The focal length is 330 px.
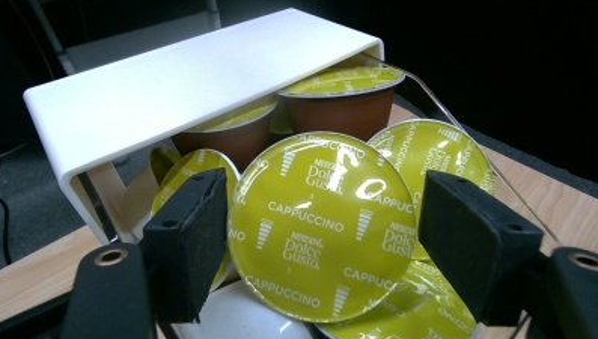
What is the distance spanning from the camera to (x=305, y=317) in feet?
0.259

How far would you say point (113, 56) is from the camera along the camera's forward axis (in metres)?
1.447

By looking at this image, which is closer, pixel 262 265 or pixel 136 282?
pixel 136 282

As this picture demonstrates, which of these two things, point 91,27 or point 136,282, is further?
point 91,27

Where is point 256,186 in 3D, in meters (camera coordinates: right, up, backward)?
(-0.011, -0.004, -0.082)

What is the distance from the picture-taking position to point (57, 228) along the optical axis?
3.627 feet

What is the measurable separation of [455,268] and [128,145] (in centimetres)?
9.6

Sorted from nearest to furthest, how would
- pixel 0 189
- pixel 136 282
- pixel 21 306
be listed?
pixel 136 282, pixel 21 306, pixel 0 189

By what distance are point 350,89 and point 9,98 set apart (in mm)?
1525

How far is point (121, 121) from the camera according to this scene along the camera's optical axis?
10.6cm

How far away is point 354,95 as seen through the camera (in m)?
0.113

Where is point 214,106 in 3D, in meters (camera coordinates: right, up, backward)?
(-0.029, 0.022, -0.113)

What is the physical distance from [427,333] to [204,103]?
3.92 inches

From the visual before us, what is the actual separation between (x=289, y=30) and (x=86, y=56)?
157.5 centimetres

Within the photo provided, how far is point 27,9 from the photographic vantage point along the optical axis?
1223 mm

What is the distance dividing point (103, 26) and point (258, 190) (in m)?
1.722

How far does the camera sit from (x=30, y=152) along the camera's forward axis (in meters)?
1.399

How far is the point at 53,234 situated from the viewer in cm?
108.8

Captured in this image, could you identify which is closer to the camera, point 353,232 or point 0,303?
point 353,232

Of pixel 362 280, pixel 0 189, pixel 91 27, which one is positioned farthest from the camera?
pixel 91 27

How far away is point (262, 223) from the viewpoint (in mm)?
81

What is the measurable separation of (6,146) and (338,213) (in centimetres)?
188.1

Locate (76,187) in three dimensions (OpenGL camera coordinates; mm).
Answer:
(-64, -5, -92)
